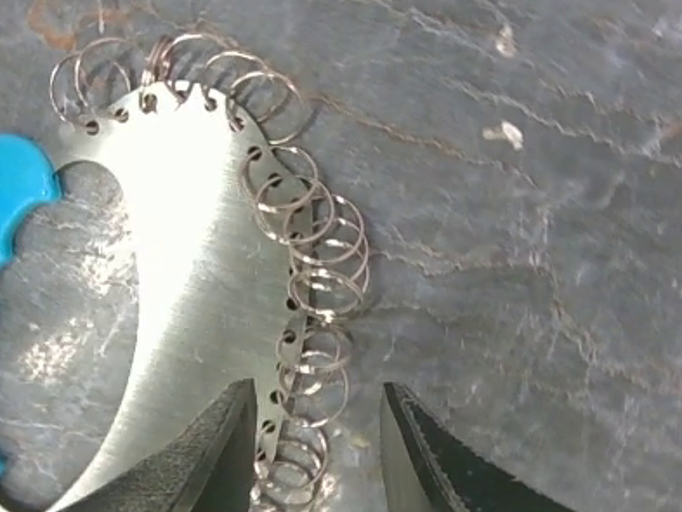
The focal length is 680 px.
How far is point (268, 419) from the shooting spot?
0.674 feet

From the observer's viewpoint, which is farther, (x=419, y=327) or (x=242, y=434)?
(x=419, y=327)

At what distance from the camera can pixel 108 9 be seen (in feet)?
0.655

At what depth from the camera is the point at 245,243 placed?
20.2cm

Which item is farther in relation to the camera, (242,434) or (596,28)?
(596,28)

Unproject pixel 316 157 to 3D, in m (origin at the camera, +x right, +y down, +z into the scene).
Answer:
(-0.007, -0.028, 0.200)

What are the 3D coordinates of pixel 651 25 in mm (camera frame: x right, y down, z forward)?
(85, -63, 192)

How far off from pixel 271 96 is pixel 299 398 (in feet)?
0.295

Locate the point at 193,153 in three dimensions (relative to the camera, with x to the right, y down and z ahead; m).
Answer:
(-0.043, -0.030, 0.200)

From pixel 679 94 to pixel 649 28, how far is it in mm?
20

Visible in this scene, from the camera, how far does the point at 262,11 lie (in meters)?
0.197

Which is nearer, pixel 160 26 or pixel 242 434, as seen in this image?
pixel 242 434

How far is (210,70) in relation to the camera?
0.654 ft

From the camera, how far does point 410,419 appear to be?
4.59 inches

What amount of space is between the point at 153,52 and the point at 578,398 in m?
0.161

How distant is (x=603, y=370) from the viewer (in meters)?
0.200

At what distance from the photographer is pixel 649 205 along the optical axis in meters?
0.195

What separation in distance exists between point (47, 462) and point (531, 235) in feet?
0.547

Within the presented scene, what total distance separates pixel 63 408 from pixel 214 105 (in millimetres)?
106

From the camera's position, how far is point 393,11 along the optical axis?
0.641 feet

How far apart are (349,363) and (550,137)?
0.286 feet
